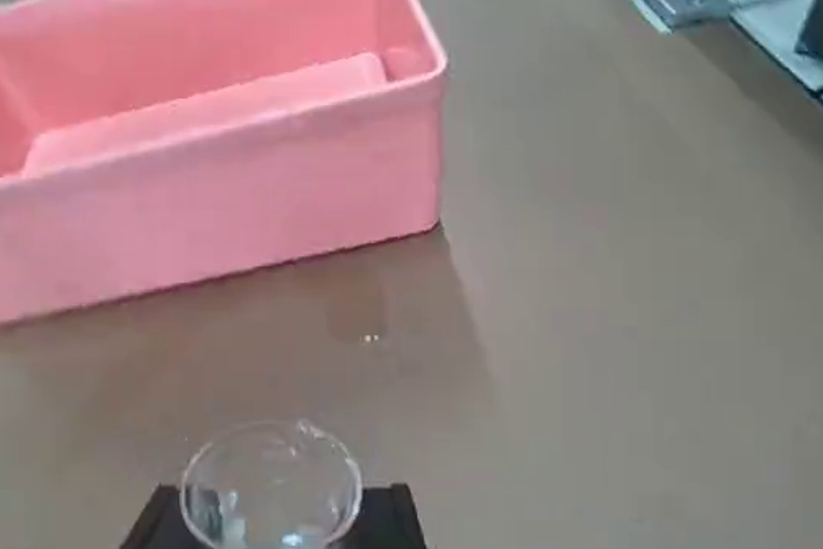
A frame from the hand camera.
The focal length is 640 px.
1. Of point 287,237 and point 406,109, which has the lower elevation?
point 287,237
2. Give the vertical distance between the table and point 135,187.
83 mm
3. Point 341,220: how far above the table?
28 mm
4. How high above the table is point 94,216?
71 mm
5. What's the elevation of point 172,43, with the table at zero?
49 mm
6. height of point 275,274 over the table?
0 mm
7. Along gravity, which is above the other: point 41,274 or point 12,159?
point 41,274
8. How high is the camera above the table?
260 mm
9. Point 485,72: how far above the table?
0 mm
